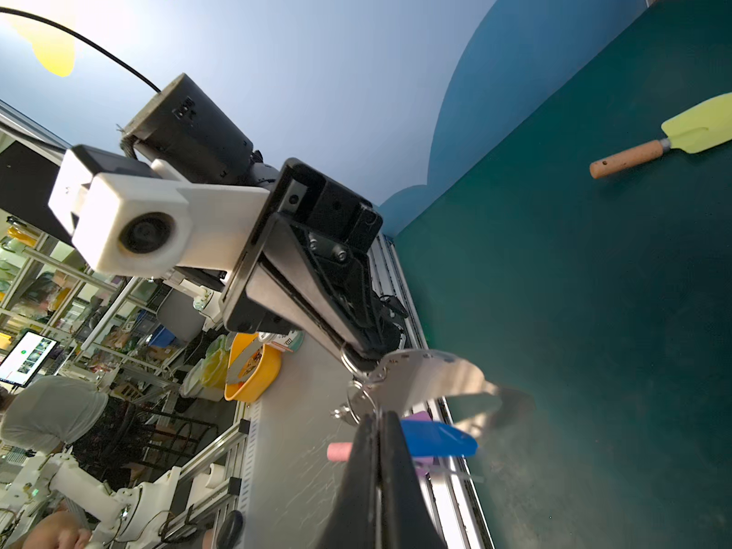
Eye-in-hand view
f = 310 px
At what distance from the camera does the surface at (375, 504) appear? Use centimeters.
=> The surface at (375, 504) sits about 6.7 cm away.
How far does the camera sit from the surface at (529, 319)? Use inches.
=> Maybe 16.7 in.
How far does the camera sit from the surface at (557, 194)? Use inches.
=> The camera is 19.1 in from the surface at (557, 194).
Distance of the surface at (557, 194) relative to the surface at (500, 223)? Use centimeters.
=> Around 9.6 cm, point to point.
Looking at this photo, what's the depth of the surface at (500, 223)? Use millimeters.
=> Roughly 541 mm.
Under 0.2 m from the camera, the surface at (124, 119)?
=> no
